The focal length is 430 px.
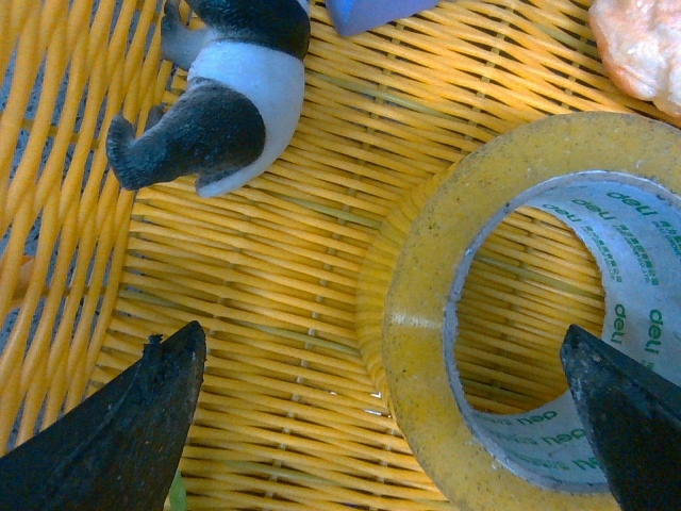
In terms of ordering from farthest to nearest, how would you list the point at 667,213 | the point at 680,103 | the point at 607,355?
the point at 680,103, the point at 667,213, the point at 607,355

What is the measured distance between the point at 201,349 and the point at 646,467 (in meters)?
0.093

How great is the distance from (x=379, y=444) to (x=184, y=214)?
4.05 inches

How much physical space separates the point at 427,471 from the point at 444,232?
5.6 centimetres

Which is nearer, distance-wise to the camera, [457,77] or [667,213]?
[667,213]

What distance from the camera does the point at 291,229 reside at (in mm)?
143

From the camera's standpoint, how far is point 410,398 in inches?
3.86

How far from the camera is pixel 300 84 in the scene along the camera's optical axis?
0.394ft

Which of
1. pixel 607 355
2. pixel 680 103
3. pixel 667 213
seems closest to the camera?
pixel 607 355

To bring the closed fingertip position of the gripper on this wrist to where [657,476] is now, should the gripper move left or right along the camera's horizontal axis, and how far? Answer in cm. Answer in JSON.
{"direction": "right", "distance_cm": 4.6}

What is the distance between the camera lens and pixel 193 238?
0.139 metres

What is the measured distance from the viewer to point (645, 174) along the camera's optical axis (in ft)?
0.343

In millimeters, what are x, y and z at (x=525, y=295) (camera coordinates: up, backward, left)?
(-12, -155, -68)

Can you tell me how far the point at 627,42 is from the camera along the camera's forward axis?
13.5 centimetres

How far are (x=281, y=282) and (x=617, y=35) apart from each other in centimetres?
13.7

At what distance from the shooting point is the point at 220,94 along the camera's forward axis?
105 millimetres

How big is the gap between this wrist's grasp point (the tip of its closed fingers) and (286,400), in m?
0.057

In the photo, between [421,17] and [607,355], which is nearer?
[607,355]

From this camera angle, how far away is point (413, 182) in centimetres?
14.8

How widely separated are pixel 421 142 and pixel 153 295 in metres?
0.104

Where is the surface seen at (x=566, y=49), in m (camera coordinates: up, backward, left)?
(0.078, -0.155, -0.084)

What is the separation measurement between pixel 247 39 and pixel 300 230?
5.9 cm

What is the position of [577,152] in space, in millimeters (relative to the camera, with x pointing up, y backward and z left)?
(26, -102, -58)

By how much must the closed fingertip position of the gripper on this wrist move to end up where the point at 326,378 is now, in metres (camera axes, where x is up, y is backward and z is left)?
(-0.021, -0.043, 0.015)

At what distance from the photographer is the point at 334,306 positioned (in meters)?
0.148

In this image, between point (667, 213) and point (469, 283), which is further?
point (469, 283)

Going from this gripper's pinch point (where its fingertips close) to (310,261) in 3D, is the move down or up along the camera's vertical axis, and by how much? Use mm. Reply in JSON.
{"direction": "up", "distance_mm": 19}
